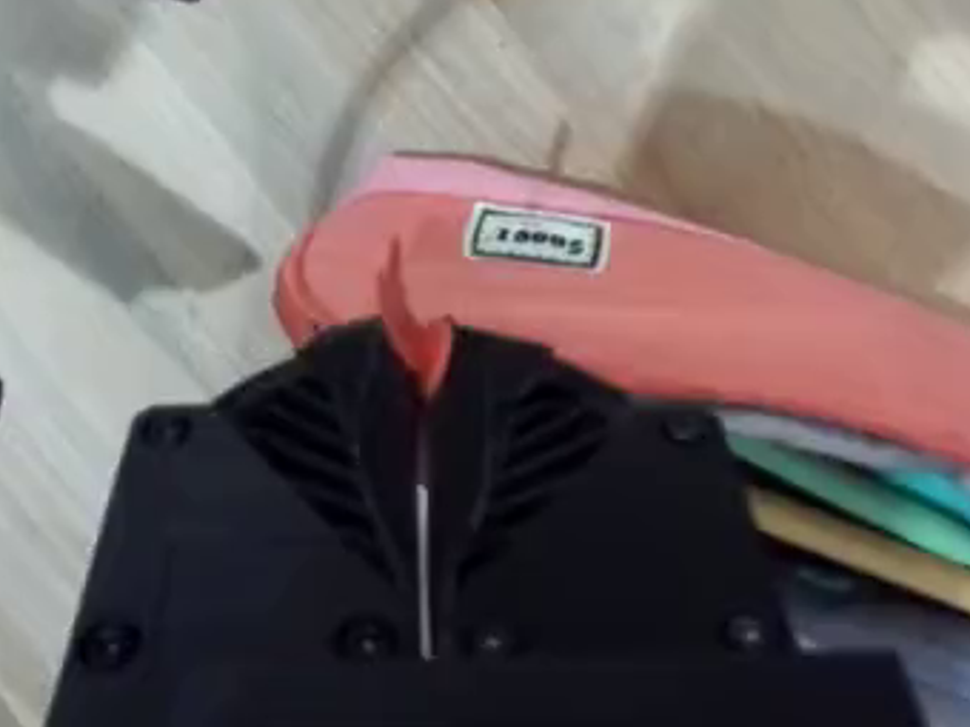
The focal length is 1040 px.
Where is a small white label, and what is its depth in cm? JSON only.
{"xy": [523, 235], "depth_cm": 26.8}
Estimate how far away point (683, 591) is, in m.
0.12
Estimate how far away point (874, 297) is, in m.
0.26
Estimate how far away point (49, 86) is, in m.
0.33
